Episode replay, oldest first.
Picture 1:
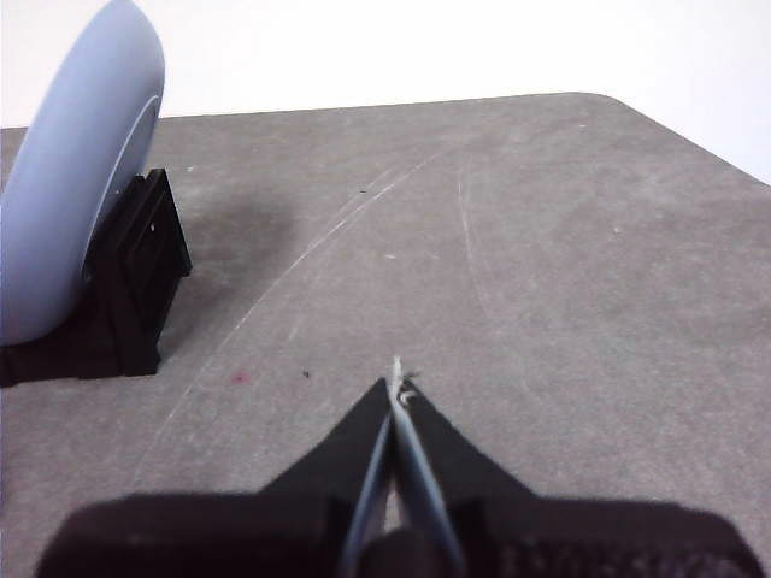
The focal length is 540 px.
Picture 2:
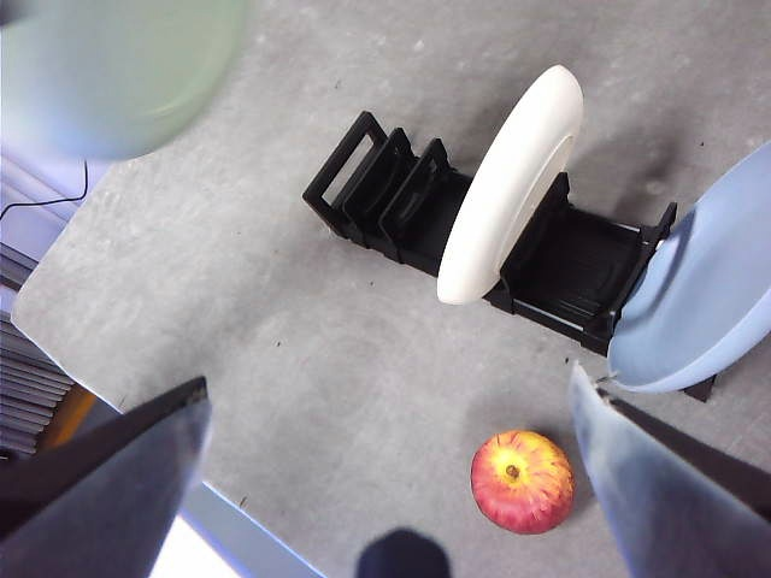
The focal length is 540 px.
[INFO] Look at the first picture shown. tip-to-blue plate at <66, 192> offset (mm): 139 left, 26 up, 117 forward
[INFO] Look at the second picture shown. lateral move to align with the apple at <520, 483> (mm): 88 right
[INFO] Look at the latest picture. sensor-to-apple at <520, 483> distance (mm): 378
